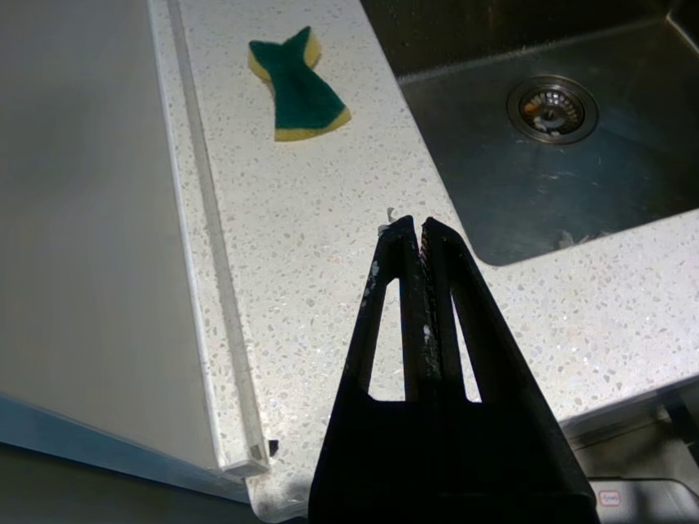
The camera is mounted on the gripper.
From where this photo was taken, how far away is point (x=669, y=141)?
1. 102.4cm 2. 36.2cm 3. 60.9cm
3
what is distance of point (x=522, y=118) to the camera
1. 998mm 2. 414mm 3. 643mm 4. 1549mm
3
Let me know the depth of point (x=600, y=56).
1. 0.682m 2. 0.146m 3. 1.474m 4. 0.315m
1
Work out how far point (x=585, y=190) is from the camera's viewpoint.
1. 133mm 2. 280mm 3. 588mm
3
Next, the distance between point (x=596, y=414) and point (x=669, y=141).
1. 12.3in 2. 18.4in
2
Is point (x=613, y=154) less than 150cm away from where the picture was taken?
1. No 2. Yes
2
